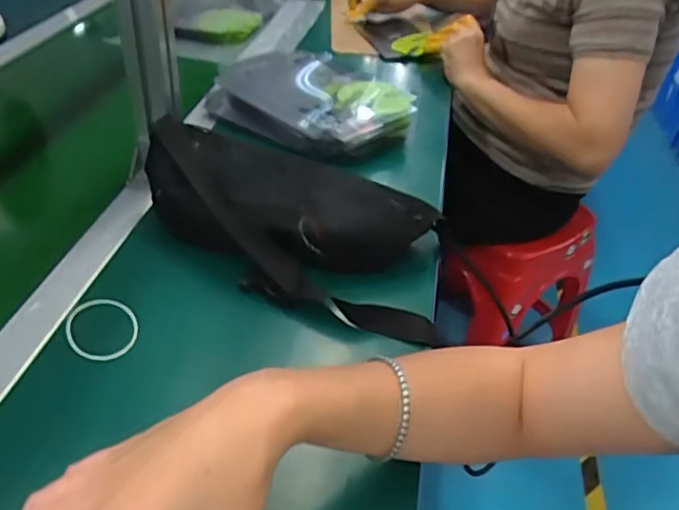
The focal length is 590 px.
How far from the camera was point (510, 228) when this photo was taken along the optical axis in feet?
3.280

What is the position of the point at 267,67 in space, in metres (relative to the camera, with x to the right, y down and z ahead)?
(-0.091, -0.238, 0.743)

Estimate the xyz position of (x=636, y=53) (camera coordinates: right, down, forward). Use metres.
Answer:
(0.372, -0.252, 0.735)

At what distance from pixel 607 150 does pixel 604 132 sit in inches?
0.98

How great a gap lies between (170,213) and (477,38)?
23.17 inches

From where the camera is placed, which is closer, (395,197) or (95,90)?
(395,197)

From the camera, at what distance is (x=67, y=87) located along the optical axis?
0.890 metres

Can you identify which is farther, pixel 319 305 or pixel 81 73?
pixel 81 73

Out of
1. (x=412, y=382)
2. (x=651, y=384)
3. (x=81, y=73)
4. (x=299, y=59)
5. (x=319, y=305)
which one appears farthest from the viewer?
(x=81, y=73)

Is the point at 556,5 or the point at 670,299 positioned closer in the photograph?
the point at 670,299

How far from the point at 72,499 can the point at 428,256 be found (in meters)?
0.396

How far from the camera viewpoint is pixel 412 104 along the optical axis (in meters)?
0.732

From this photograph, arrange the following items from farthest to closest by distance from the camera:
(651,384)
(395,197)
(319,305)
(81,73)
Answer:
(81,73) > (395,197) > (319,305) > (651,384)

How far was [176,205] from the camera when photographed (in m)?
0.537

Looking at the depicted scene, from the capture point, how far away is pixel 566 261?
1079 millimetres

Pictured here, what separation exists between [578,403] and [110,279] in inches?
14.85

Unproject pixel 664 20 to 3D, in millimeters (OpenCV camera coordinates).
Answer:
(416, -300, 752)

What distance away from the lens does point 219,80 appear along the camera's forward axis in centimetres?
71.1

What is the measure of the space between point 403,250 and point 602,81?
40.3cm

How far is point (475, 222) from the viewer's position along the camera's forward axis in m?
0.973

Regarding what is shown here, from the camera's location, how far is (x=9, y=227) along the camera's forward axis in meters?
0.935

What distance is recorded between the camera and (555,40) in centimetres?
84.8

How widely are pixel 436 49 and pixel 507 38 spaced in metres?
0.109
